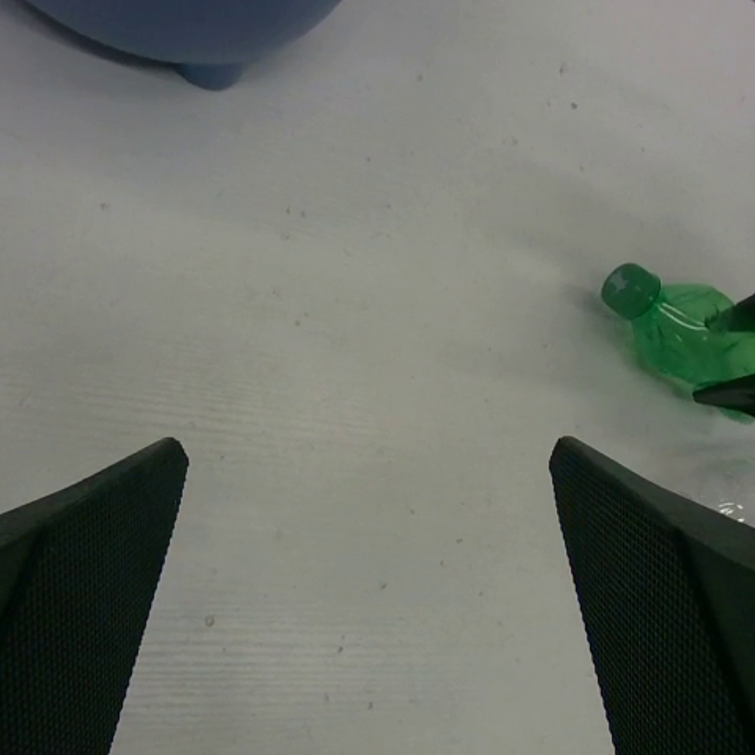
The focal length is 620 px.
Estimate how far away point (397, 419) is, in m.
0.323
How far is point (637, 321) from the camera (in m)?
0.383
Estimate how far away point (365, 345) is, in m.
0.321
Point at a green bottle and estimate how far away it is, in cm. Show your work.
Pixel: (675, 334)
Opposite edges: (657, 371), (720, 293)
Size in pixels = sqrt((720 - 657)^2 + (371 - 293)^2) = 100 px
Actual size ≈ 6.2 cm
Distance = focal length * actual size / size in pixels = 620 * 6.2 / 100 = 38.4 cm
